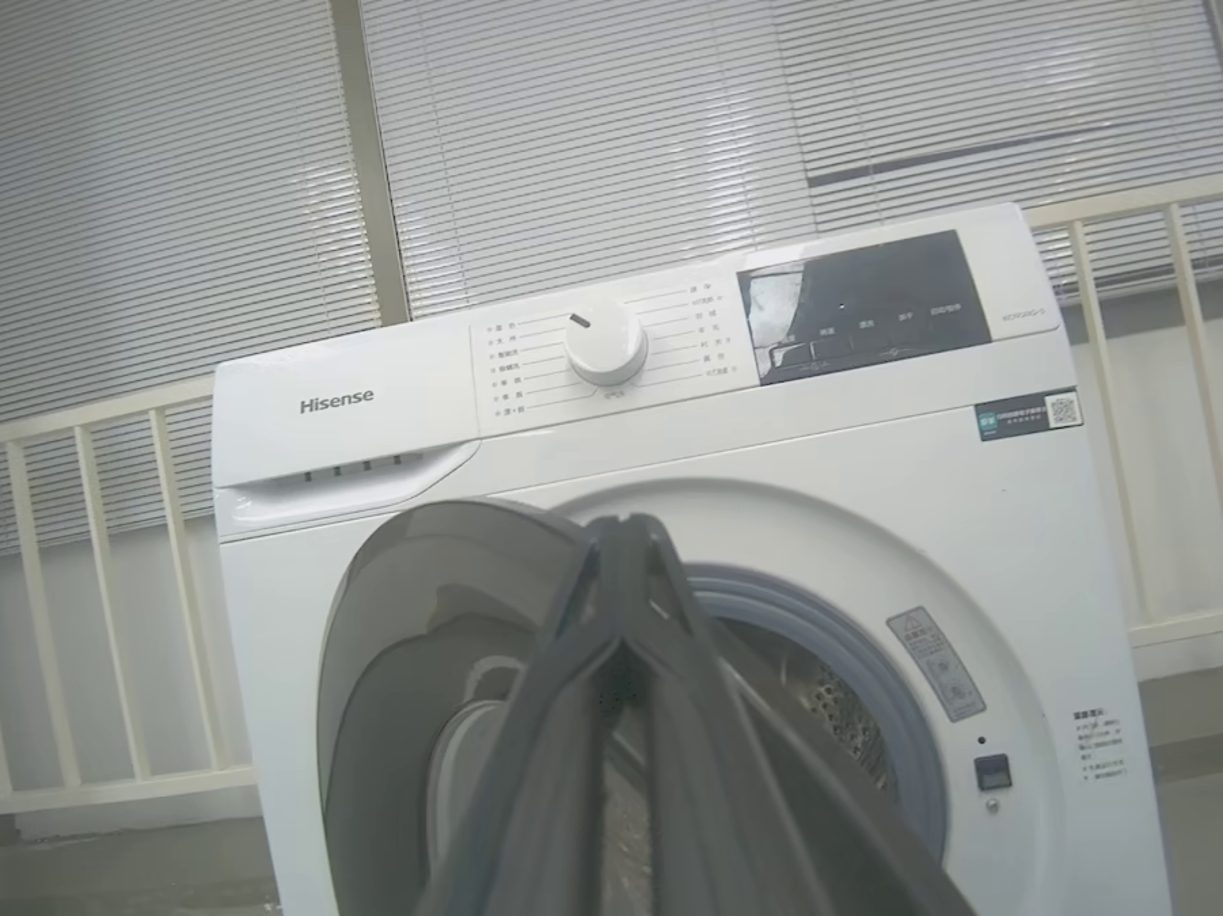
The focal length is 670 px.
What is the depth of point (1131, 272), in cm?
113.3
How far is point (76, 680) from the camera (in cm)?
117.0
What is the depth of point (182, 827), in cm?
122.6
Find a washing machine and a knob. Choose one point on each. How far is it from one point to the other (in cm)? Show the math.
Washing machine: at (802, 395), depth ≈ 41.3 cm
Knob: at (604, 330), depth ≈ 41.8 cm
Difference across the image ≈ 12.9 cm
Depth difference = 41.8 − 41.3 = 0.5 cm
Straight-line distance = √(difference across the image² + depth difference²) = √(12.9² + 0.5²) = 12.9 cm
